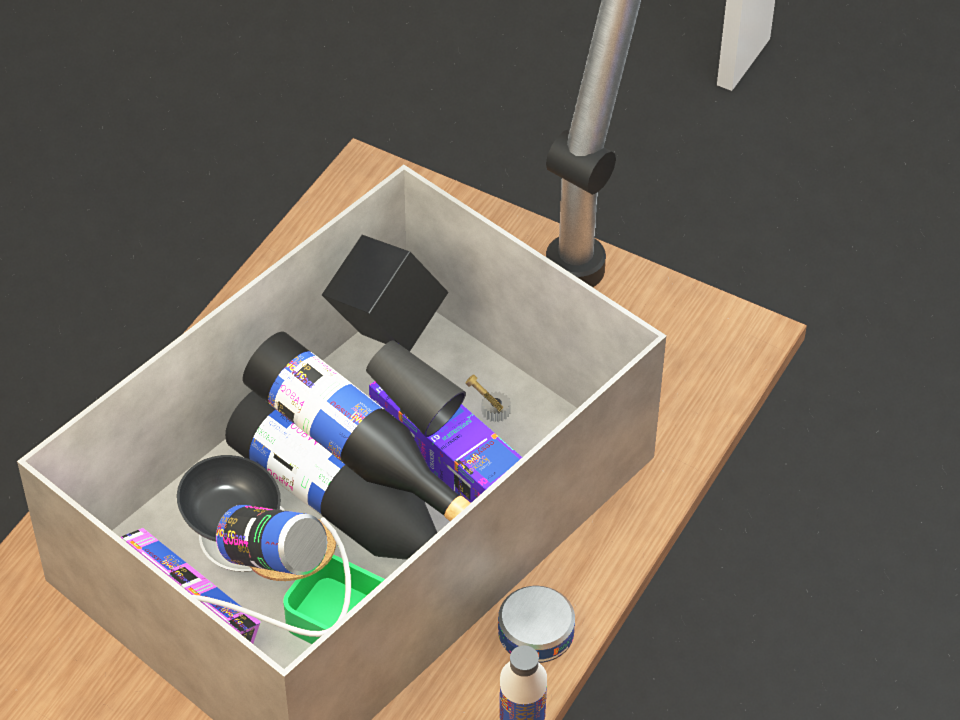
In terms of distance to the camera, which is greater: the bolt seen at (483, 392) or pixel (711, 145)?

pixel (711, 145)

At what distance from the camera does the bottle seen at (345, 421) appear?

about 2.57 meters

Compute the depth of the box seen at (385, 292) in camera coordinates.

about 2.64 meters

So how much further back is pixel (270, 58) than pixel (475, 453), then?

about 1.60 meters

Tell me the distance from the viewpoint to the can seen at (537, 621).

about 2.56 meters

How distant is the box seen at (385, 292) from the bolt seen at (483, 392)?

about 0.20 meters

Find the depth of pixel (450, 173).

about 4.07 meters

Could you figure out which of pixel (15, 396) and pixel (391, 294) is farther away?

pixel (15, 396)

